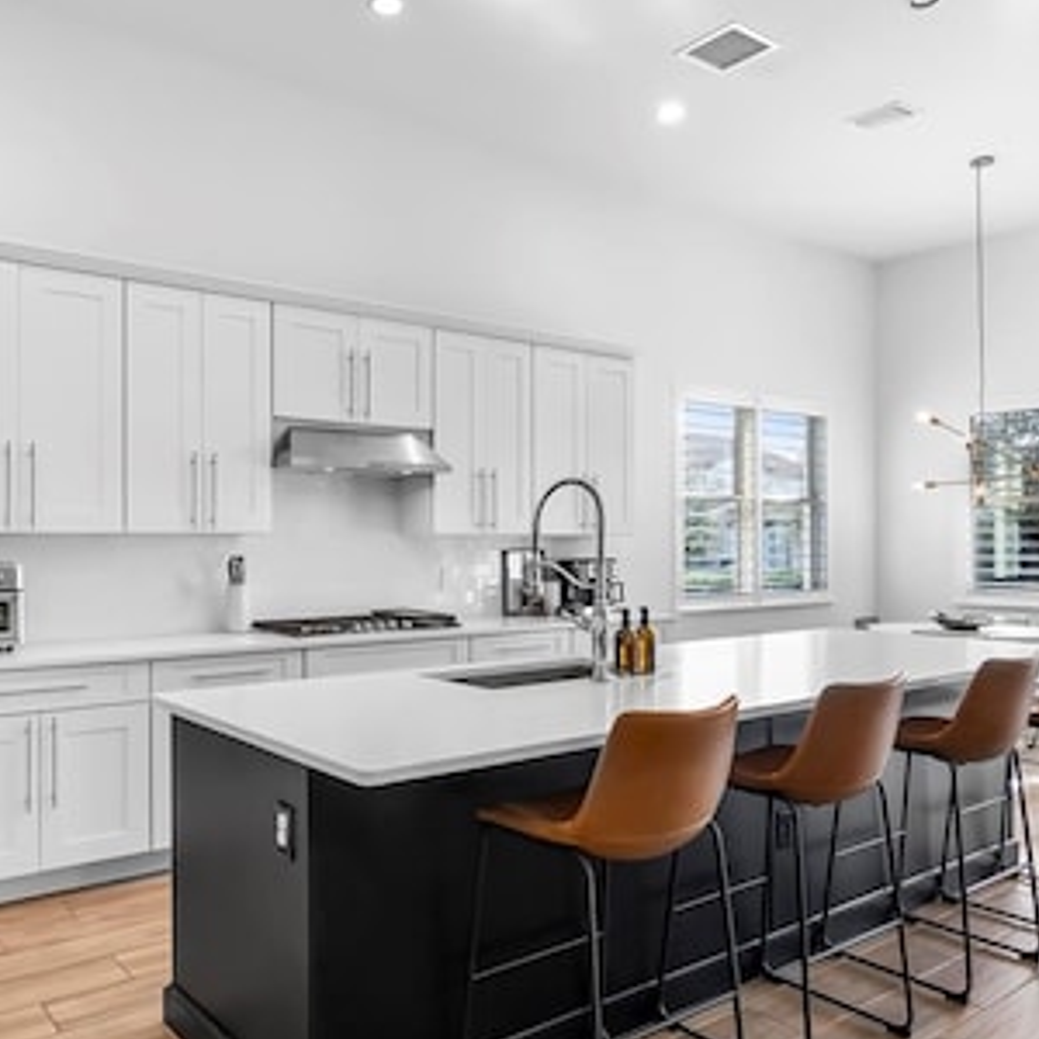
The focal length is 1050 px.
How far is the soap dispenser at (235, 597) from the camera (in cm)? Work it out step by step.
Edge pixels: (236, 553), (238, 632)
Physical span ≈ 35.7 cm
Span in pixels = √((238 - 236)² + (632 - 553)²) = 79 px
Depth = focal length · physical span / span in pixels = 1050 · 35.7 / 79 = 474.5 cm
